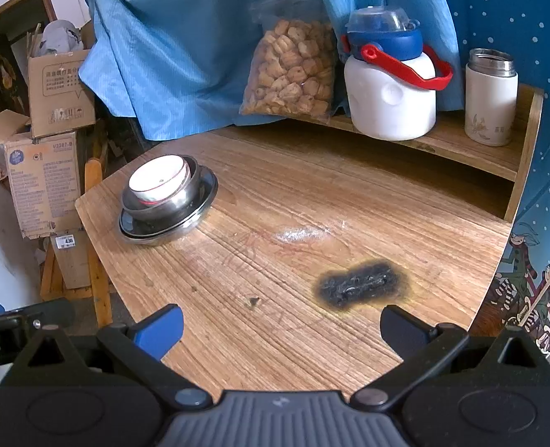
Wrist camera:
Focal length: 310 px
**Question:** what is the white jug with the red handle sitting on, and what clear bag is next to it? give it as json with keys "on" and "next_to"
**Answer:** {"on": "wooden shelf", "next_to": "bag of brown chunks"}

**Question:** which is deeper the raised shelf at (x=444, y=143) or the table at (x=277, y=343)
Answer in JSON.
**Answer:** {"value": "raised shelf"}

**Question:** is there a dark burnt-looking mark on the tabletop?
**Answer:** yes, there's a dark scorched-looking patch on the wood.

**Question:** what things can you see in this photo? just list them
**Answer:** table, stacked bowls, white jug, flask, bag of brown chunks, cardboard boxes, blue cloth, shelf, gripper

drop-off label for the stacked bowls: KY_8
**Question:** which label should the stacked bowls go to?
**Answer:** the stacked bowls should go to KY_8.

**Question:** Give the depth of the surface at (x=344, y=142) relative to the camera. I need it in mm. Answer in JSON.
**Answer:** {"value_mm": 499}

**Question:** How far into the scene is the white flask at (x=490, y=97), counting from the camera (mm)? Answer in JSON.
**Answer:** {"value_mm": 257}

